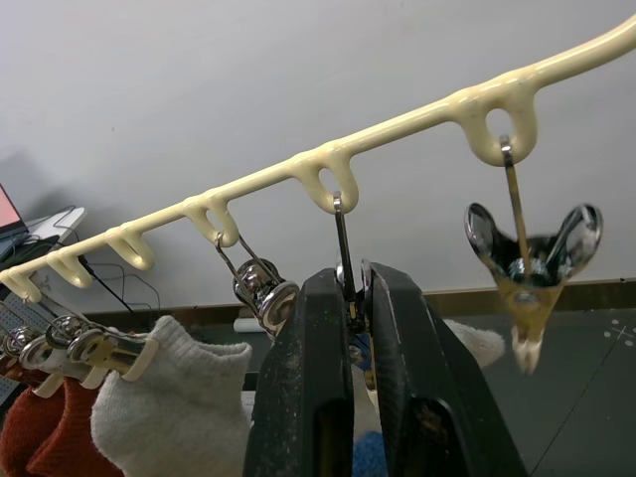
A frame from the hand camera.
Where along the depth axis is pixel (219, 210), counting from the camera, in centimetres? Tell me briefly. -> 13.3 cm or so.
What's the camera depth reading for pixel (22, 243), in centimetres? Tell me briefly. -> Close to 91.5 cm.
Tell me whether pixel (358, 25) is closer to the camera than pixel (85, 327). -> no
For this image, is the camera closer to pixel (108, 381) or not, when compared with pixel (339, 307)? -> no
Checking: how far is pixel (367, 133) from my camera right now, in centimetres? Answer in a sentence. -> Pixel (367, 133) sits about 11.2 cm away.
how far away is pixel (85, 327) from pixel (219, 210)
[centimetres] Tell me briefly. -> About 7.2 cm, straight-line.
